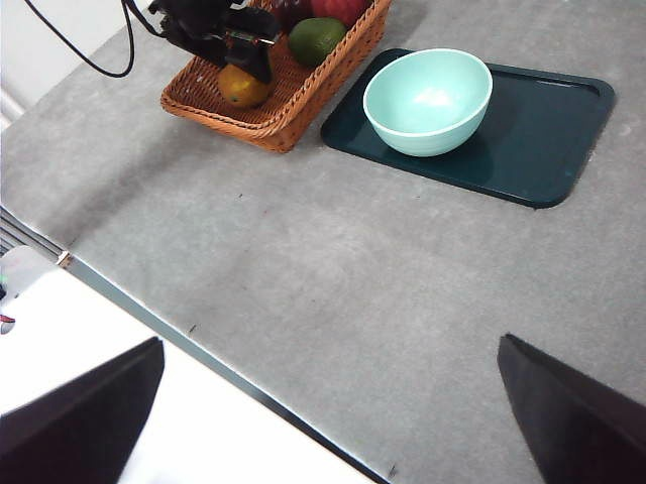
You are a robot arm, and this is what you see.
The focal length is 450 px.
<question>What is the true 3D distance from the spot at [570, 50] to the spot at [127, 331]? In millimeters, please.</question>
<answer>545 mm</answer>
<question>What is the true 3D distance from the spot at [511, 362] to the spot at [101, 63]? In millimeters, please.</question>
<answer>845 mm</answer>
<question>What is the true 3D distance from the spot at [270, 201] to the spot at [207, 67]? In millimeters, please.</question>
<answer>217 mm</answer>
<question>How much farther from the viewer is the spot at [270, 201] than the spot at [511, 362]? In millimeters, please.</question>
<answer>377 mm</answer>
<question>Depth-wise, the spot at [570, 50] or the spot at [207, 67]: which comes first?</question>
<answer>the spot at [570, 50]</answer>
